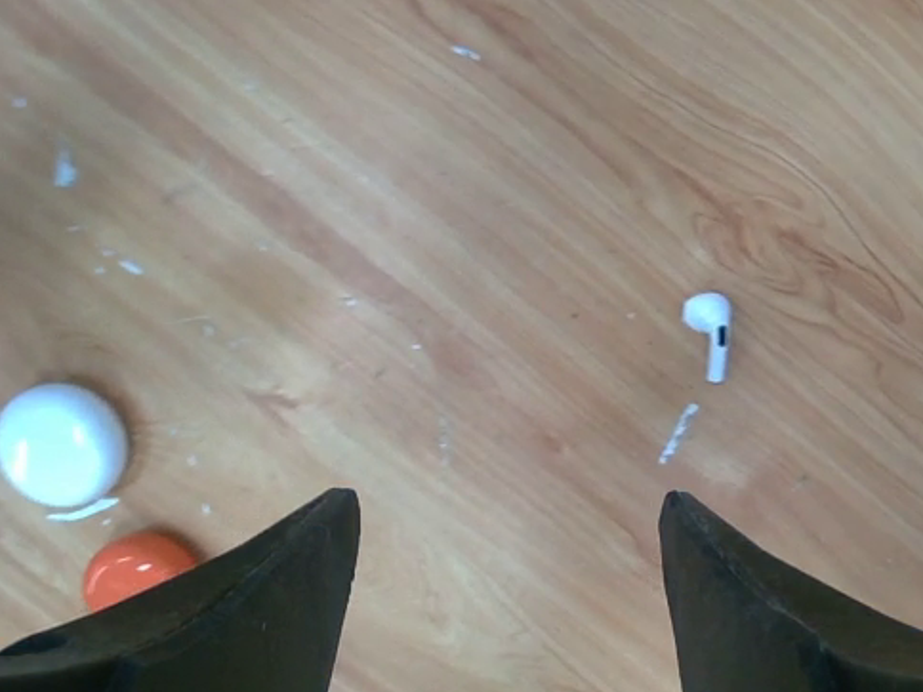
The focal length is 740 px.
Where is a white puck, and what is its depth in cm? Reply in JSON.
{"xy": [60, 445], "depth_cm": 28.2}
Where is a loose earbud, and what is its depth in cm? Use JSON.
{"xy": [708, 330], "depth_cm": 26.6}
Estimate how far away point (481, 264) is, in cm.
27.4
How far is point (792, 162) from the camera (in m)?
0.256
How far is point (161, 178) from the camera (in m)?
0.277
